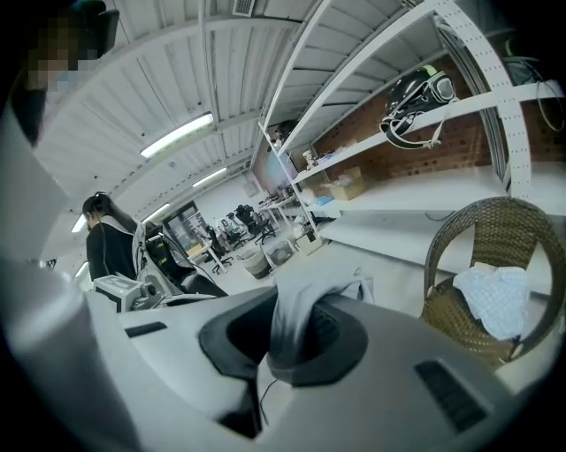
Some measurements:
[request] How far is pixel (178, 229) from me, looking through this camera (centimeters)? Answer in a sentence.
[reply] From where the picture was taken, pixel (178, 229) is about 454.9cm away.
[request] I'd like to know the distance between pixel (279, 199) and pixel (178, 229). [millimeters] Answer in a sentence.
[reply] The distance separating pixel (279, 199) and pixel (178, 229) is roughly 4550mm.
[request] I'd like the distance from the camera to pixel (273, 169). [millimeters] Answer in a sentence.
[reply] The distance from the camera to pixel (273, 169) is 2563mm.
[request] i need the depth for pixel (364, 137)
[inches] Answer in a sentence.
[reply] The estimated depth of pixel (364, 137) from the camera is 45.9in.
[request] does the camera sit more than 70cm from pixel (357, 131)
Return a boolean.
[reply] true
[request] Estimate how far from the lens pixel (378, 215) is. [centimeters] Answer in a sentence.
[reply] Pixel (378, 215) has a depth from the camera of 147.1cm.
